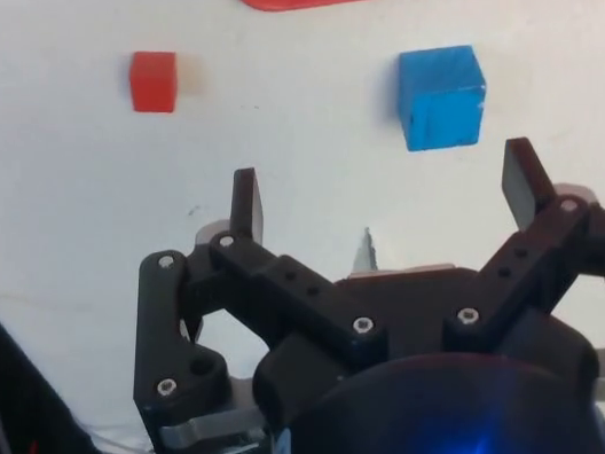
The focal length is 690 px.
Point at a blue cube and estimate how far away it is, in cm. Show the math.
Position in the image: (441, 80)
Edges: (436, 49), (447, 147)
Apparent size = √((447 - 436)² + (147 - 49)²) = 99 px
Physical size ≈ 6.7 cm
Depth = focal length × physical size / apparent size = 690 × 6.7 / 99 = 46.7 cm
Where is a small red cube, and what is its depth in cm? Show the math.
Position in the image: (154, 79)
Edges: (153, 53), (153, 111)
Apparent size = 111 - 53 = 58 px
Physical size ≈ 3.8 cm
Depth = focal length × physical size / apparent size = 690 × 3.8 / 58 = 45.2 cm
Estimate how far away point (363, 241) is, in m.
0.63
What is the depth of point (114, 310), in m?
0.69
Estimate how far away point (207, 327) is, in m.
0.72
